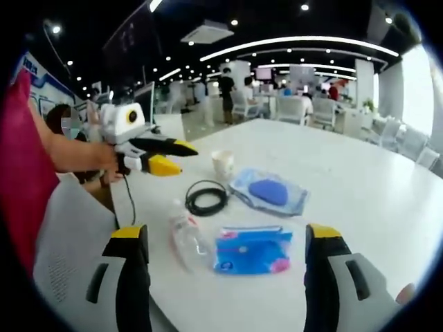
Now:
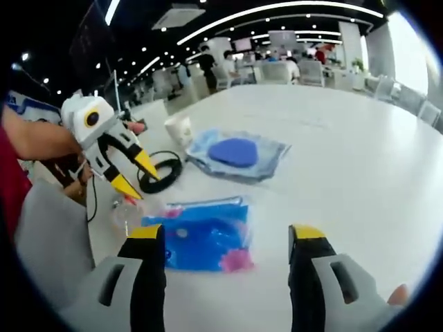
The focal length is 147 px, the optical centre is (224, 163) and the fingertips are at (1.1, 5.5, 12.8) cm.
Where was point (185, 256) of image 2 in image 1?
[244, 265]
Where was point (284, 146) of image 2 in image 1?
[307, 192]
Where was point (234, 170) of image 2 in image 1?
[272, 206]
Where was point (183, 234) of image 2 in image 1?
[243, 250]
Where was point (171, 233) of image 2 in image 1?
[234, 250]
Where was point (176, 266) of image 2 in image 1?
[236, 272]
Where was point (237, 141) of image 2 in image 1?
[271, 182]
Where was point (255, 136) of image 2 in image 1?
[284, 180]
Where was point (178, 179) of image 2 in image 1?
[226, 207]
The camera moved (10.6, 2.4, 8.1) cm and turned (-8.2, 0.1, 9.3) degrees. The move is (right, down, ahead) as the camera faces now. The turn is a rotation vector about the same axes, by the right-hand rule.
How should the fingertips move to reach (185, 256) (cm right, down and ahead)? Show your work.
In image 1: (244, 265)
Lens distortion: too large to triangulate
Depth by eye: about 14.4 cm
Right of the camera: about -4.6 cm
Down from the camera: about 11.1 cm
From the fingertips = (right, down, depth) - fingertips = (-4.6, 11.1, 14.4) - (1.1, 5.5, 12.8) = (-5.7, 5.6, 1.6) cm
If I closed now, would that point be between the fingertips? no
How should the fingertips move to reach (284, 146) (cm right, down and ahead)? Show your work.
In image 1: (307, 192)
Lens distortion: too large to triangulate
Depth by eye: about 25.6 cm
Right of the camera: about 11.2 cm
Down from the camera: about -3.1 cm
From the fingertips = (right, down, depth) - fingertips = (11.2, -3.1, 25.6) - (1.1, 5.5, 12.8) = (10.1, -8.6, 12.8) cm
If I closed now, would that point be between the fingertips? no
